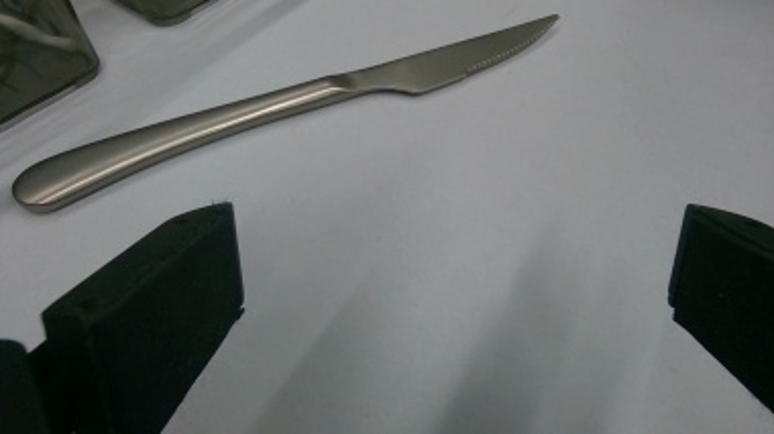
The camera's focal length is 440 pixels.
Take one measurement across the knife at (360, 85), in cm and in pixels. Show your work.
Actual span: about 22.9 cm
Endpoints: (15, 195), (553, 24)
Span in pixels = sqrt((553 - 15)^2 + (195 - 24)^2) = 565 px
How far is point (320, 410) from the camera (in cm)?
11.2
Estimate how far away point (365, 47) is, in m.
0.201
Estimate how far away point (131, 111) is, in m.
0.163
